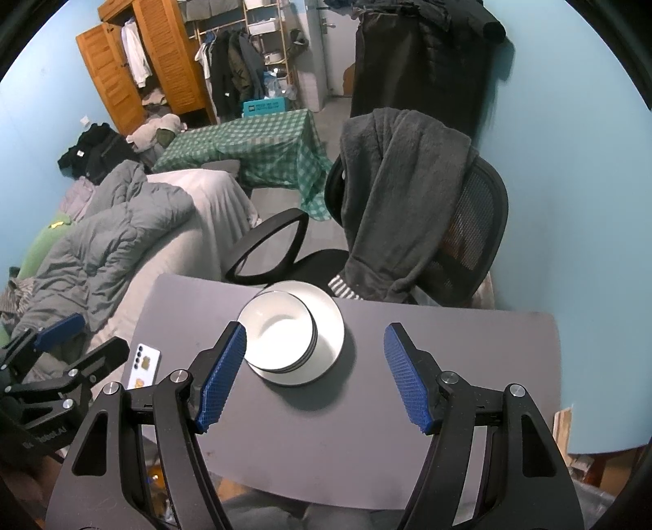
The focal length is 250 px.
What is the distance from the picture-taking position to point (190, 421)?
63mm

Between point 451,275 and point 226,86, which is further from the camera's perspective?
point 226,86

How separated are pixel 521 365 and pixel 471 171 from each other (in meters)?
0.379

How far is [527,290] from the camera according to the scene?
1.646 ft

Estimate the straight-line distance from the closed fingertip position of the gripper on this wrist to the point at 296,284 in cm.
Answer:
28.4

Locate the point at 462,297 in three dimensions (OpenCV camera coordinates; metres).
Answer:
(0.296, 0.065, 0.449)

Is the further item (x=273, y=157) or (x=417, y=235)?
(x=273, y=157)

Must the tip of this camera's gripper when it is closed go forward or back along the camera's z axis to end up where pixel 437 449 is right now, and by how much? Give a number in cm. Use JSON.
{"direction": "back", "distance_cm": 7.9}

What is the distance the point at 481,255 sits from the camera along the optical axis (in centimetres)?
38.8

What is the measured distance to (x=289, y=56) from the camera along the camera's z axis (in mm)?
1448

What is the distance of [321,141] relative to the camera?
1.827m

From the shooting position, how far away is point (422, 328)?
1.334 feet

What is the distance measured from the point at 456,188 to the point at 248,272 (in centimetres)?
109.2

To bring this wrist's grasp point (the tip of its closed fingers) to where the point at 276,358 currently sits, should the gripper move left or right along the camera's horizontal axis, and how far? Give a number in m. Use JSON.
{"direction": "left", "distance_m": 0.053}

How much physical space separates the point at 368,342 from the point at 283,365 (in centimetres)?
17.2

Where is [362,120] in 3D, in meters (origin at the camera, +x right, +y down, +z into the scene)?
(0.093, -0.299, 0.454)

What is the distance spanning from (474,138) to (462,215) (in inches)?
25.83

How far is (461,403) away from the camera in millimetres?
64

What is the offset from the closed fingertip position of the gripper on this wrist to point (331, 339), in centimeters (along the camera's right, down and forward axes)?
(2.0, 7.5, 24.2)

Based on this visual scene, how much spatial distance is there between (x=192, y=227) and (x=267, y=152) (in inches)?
27.32

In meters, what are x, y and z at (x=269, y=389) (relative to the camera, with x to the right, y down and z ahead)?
(-0.081, 0.208, 0.381)

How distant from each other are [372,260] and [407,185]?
9.30 inches

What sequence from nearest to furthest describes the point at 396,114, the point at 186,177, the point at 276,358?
the point at 276,358
the point at 396,114
the point at 186,177

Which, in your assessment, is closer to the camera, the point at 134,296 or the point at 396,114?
the point at 396,114

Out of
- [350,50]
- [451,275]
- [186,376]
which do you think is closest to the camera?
[186,376]

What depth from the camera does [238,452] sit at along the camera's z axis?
324 mm

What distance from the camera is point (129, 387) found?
0.381m
